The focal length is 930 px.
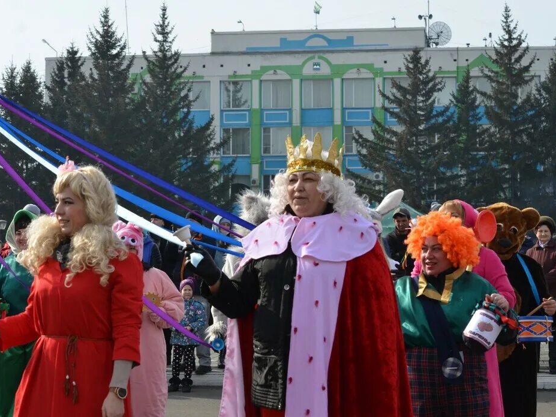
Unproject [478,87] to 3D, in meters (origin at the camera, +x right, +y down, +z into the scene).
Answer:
(10.85, -6.53, 50.39)

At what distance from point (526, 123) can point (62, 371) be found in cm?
4158

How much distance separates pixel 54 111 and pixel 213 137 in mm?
7313

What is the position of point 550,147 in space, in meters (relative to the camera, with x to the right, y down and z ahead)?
(12.63, -2.80, 43.03)

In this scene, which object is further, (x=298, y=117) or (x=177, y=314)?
(x=298, y=117)

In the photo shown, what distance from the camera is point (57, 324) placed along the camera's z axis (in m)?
4.22

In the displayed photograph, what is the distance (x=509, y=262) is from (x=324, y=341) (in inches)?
115

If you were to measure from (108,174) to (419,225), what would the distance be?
34.3 metres

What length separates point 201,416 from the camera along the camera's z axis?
8.72 meters

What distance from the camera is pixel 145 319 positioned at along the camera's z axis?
7.03m

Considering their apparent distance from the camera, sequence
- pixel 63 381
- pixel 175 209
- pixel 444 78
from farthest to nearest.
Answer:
pixel 444 78 > pixel 175 209 > pixel 63 381

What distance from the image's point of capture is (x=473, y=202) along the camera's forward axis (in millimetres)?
42582

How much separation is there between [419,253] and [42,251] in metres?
2.52

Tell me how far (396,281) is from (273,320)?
1529 mm

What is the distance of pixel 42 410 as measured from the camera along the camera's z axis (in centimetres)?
420

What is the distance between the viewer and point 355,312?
4.72 meters

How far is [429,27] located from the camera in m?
53.7

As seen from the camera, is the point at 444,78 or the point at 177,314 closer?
the point at 177,314

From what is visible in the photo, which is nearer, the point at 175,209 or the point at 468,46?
the point at 175,209

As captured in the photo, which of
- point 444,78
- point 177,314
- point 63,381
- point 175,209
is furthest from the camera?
point 444,78

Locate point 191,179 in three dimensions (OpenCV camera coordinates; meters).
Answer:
(-3.94, -1.30, 42.18)

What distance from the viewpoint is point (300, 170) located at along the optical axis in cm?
495

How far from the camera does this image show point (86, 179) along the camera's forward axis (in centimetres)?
431
